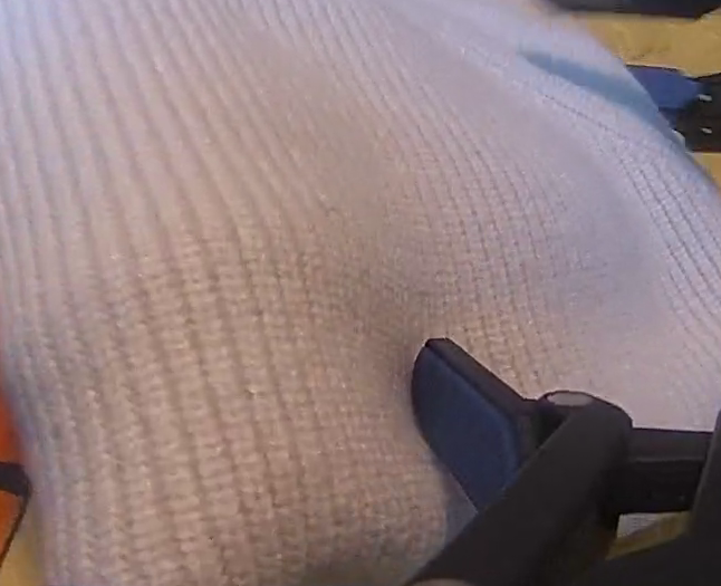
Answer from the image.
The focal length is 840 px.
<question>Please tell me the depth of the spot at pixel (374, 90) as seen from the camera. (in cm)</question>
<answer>The depth is 19.3 centimeters.</answer>
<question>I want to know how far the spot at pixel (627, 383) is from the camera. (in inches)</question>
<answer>Its depth is about 7.0 inches.</answer>
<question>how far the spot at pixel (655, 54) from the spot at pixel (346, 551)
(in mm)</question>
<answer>I get 493 millimeters.</answer>
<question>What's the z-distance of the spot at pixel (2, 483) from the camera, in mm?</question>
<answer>Maybe 156 millimeters.</answer>
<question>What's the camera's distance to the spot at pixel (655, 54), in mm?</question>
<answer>About 525 millimeters from the camera.</answer>
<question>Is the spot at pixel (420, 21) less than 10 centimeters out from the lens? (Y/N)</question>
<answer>N.</answer>
